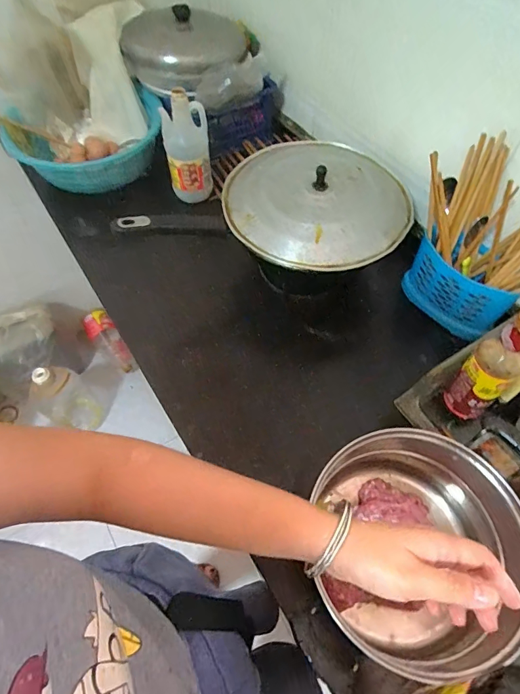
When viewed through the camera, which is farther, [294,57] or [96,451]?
[294,57]

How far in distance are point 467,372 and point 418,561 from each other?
362 mm

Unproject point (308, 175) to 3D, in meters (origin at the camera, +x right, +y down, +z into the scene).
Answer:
(0.080, -0.282, 0.676)

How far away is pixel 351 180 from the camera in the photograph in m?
0.672

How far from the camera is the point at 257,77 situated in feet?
2.782

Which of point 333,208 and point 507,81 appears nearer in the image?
point 333,208

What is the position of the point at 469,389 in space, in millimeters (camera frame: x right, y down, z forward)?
(296, 60, 577)

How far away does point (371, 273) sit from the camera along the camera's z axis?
0.818 m

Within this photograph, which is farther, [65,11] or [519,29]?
[65,11]

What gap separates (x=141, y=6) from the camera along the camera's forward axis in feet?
2.872

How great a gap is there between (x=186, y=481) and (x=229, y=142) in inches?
34.06

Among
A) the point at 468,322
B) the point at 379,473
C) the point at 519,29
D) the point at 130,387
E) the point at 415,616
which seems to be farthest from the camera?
the point at 130,387

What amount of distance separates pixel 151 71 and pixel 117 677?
1030 mm

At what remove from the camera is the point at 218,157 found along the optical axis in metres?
0.995

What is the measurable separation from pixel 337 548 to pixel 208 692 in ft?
0.649

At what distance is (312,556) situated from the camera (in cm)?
31.0

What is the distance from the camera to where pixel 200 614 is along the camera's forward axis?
40.1cm

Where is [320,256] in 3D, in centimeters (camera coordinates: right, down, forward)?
(9.1, -13.6, 62.1)

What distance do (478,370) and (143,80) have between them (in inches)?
36.13

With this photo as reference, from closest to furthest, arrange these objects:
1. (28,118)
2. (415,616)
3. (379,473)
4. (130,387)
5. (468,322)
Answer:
(415,616), (379,473), (468,322), (28,118), (130,387)

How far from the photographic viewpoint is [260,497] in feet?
1.058

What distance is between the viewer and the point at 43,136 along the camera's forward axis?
3.185 feet

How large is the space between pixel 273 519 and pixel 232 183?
592mm
